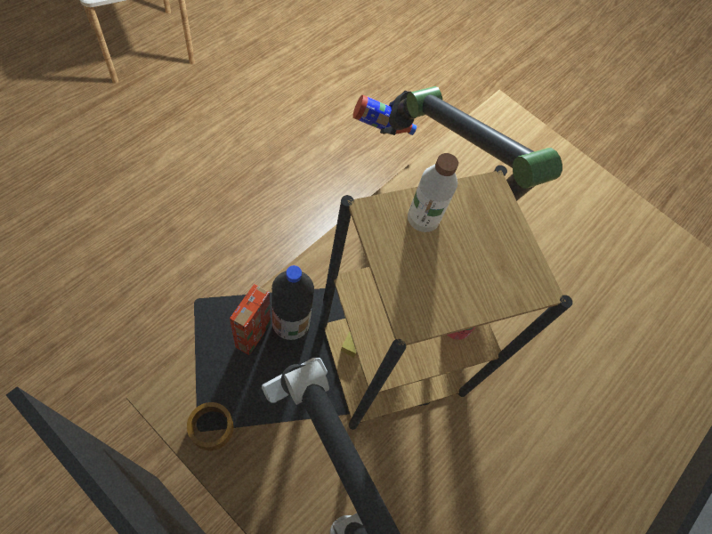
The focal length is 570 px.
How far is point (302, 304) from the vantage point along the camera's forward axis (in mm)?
1174

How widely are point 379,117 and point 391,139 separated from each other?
4.127 feet

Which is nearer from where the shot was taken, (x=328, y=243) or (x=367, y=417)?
(x=367, y=417)

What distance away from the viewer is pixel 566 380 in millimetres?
1426

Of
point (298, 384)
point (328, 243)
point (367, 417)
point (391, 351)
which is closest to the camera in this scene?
point (391, 351)

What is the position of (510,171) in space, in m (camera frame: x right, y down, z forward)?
(0.457, -0.283, 1.699)

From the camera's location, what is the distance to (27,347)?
2.163 metres

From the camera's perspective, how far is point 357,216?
904 mm

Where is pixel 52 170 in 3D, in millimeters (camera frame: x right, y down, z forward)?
(-1326, -422, 2514)

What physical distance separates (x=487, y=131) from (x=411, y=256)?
1.358 feet

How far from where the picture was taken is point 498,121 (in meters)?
1.782

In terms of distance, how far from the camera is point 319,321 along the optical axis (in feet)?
4.642

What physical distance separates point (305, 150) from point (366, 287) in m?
1.699

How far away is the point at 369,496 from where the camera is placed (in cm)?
82.0

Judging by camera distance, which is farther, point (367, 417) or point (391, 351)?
point (367, 417)

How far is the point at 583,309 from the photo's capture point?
1522 millimetres

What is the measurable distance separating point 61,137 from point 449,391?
216.4 centimetres

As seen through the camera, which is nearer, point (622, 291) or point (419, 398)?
point (419, 398)

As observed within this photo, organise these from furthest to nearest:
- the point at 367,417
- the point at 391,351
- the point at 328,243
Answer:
the point at 328,243 > the point at 367,417 > the point at 391,351

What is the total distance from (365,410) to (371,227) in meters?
0.421

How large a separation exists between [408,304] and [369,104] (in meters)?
0.884

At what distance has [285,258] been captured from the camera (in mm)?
2461

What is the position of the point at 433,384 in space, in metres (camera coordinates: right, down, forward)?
(0.185, 0.281, 1.369)
